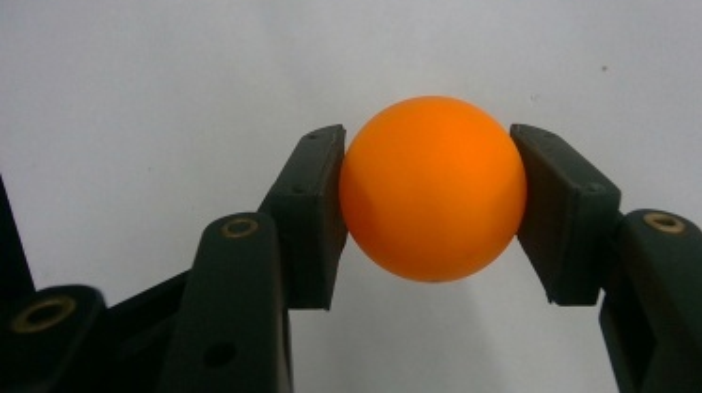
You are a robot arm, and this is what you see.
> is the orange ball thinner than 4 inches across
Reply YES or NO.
YES
